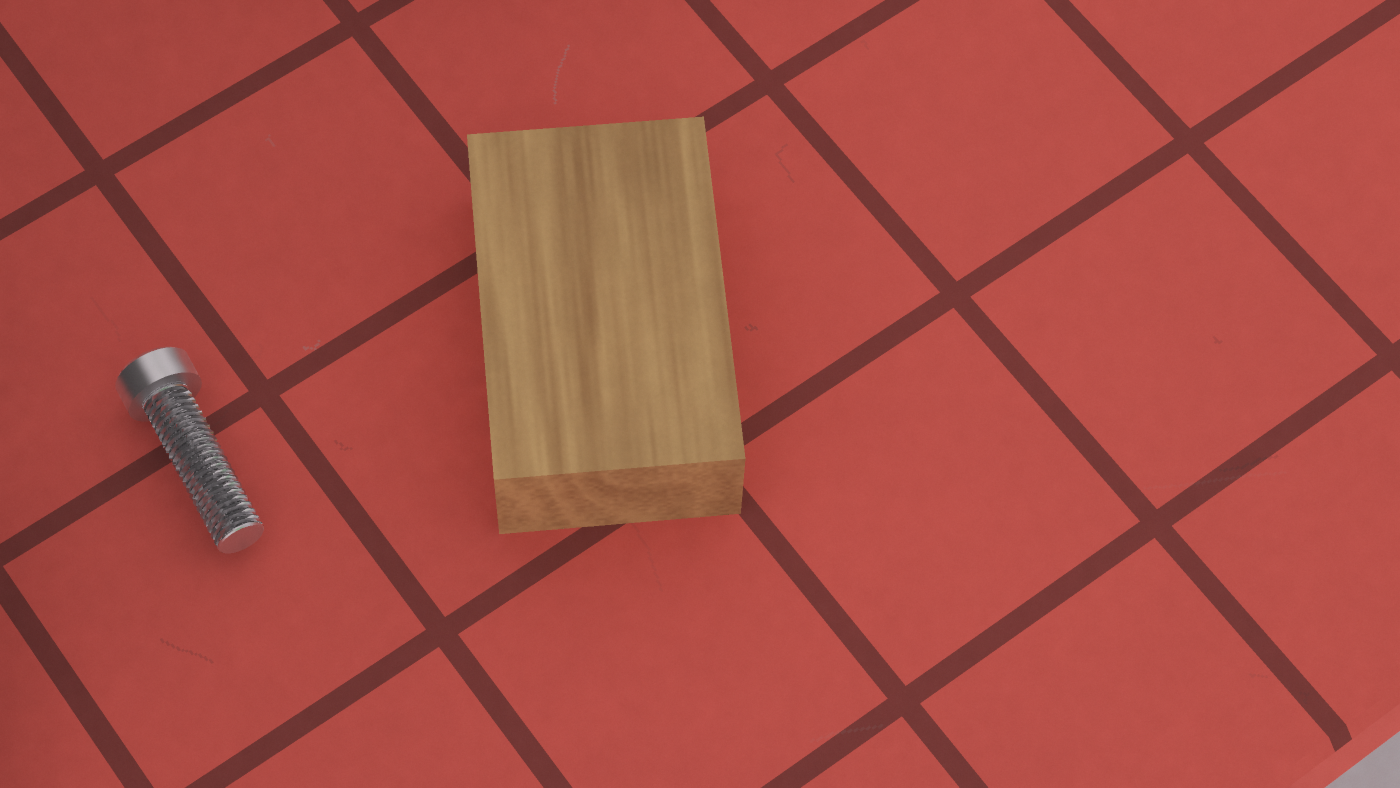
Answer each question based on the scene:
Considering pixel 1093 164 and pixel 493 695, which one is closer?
pixel 493 695

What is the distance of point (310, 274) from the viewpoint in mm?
465

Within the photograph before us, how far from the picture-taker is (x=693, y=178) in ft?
1.482

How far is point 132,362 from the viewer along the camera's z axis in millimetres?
444

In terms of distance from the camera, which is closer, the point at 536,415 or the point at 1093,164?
the point at 536,415

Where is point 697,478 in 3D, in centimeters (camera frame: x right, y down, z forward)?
(0.0, 1.3, 43.4)

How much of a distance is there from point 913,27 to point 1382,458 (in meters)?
0.108

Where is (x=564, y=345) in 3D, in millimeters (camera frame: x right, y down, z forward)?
(-21, -7, 438)

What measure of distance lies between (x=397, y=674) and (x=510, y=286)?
62 mm

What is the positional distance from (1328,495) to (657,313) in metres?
0.110

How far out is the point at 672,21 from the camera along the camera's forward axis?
489 millimetres

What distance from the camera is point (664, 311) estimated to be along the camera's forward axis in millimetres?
441

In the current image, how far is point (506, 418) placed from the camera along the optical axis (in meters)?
0.432

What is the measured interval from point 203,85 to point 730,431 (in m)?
0.116

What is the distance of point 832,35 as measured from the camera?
1.602 feet

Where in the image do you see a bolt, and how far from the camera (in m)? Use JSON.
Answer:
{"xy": [189, 442], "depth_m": 0.440}

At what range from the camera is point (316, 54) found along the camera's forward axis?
0.484 metres

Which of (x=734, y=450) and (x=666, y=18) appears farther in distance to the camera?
(x=666, y=18)
